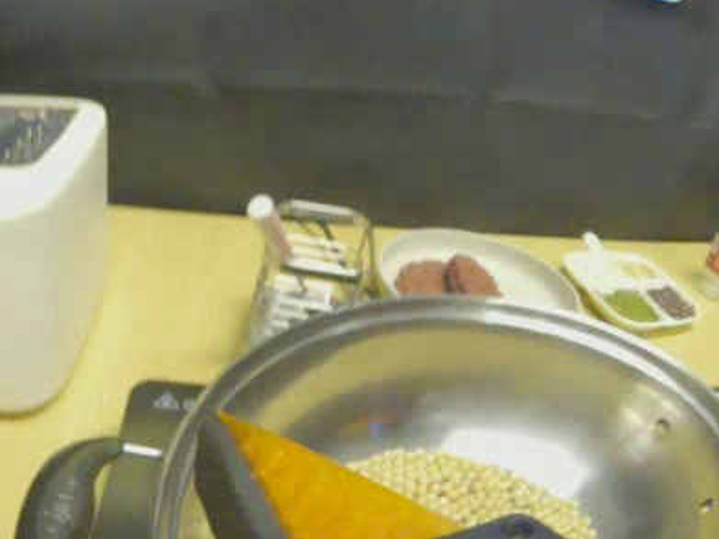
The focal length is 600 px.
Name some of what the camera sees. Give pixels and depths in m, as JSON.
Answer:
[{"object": "black induction cooktop", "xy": [136, 412], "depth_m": 0.315}]

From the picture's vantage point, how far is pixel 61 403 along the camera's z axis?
36.5cm

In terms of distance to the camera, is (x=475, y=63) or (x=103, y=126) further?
(x=475, y=63)

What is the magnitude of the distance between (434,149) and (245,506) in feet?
2.123

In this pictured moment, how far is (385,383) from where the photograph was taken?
30.5 cm

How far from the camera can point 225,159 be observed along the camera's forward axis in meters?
0.648

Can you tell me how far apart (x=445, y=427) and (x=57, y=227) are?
25.7 centimetres

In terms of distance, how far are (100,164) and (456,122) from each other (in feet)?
1.475

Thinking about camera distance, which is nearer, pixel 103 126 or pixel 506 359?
pixel 506 359

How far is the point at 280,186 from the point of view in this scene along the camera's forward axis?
685 mm

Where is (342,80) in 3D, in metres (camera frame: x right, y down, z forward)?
(-0.007, -0.234, 0.638)

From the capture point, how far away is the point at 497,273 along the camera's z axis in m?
0.677

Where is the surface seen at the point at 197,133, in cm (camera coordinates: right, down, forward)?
(-17.7, -17.3, 62.2)

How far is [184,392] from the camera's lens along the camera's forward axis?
0.337m

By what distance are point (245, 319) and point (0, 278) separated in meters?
0.256

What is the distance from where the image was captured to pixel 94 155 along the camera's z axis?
0.371 m

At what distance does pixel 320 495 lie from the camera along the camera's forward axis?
11.9 centimetres

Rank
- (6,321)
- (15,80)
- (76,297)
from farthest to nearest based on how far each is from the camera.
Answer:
(15,80) > (76,297) > (6,321)
